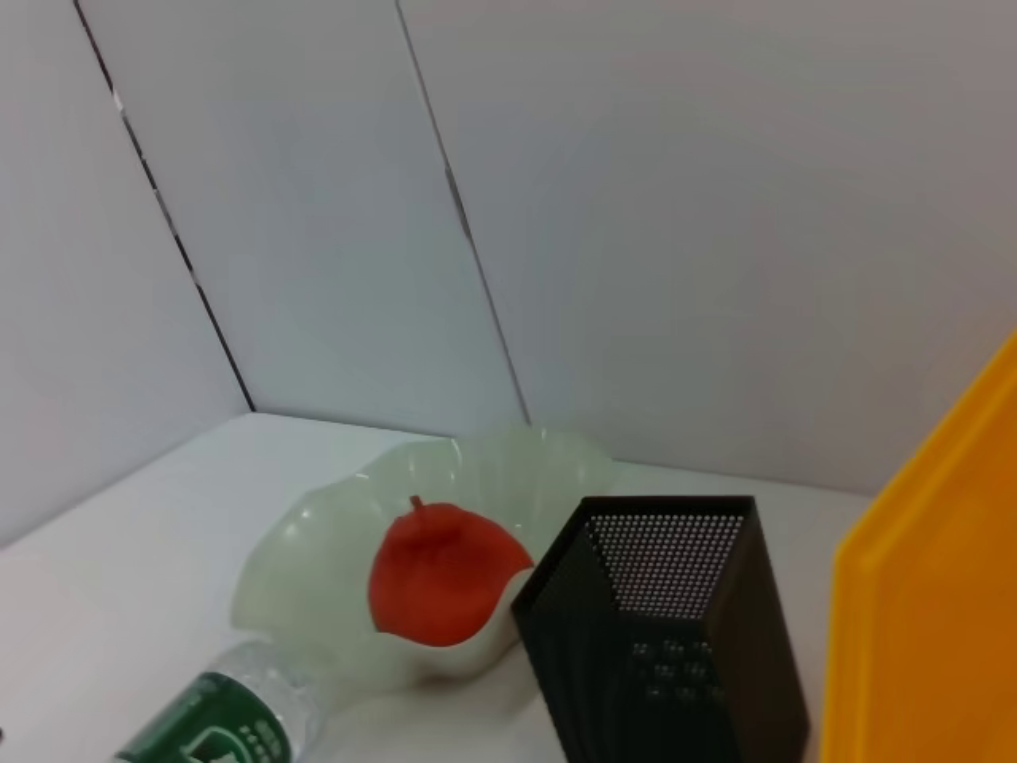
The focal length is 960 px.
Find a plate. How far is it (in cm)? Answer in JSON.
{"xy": [318, 557], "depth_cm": 57.0}
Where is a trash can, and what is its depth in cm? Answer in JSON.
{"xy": [939, 604], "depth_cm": 32.1}
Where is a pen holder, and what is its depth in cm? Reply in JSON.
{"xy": [668, 635], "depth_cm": 31.1}
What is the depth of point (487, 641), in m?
0.44
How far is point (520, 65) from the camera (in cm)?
54.5
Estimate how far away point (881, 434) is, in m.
0.50
